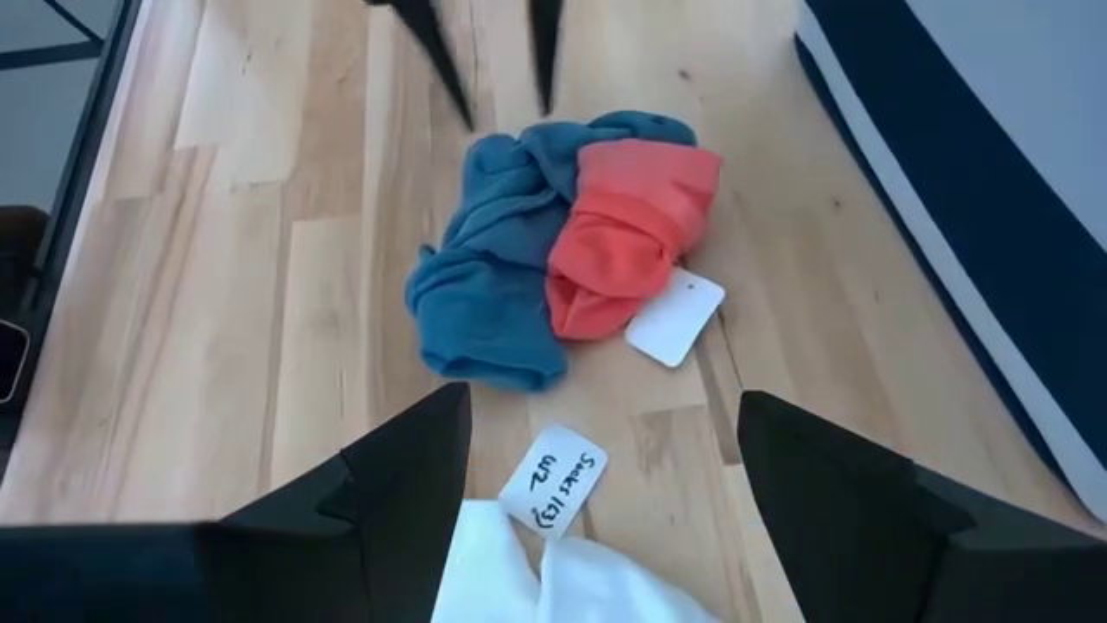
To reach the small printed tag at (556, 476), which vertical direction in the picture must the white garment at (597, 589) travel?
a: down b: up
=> b
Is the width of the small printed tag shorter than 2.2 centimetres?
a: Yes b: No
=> b
